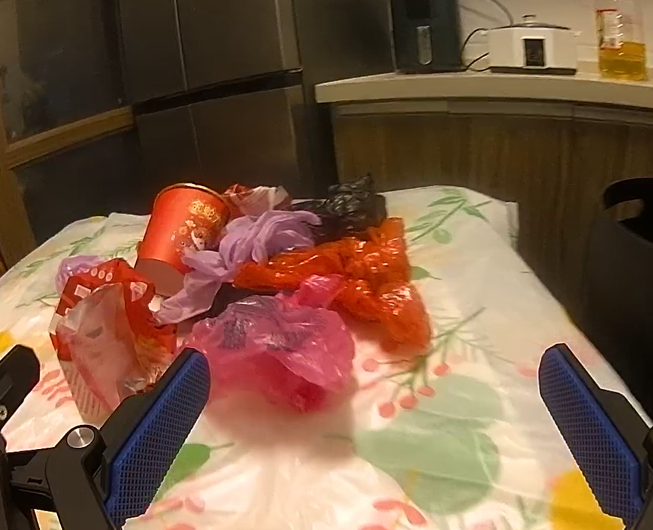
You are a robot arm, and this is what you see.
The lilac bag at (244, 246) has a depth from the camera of 302 millimetres.
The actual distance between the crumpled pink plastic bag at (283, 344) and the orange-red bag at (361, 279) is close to 104 millimetres.
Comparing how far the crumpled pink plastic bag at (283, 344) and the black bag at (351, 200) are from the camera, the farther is the black bag.
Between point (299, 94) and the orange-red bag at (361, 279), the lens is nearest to the orange-red bag at (361, 279).
